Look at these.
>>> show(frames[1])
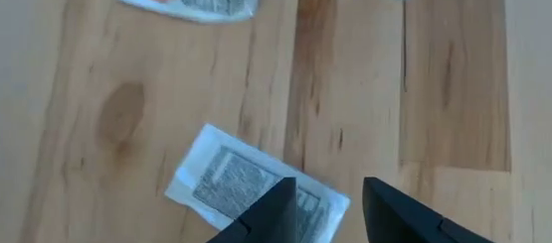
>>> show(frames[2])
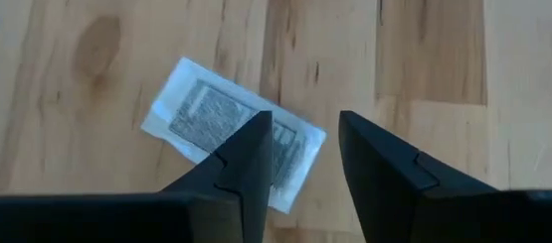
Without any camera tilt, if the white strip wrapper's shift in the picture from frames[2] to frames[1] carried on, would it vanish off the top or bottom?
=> bottom
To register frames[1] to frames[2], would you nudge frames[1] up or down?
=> up
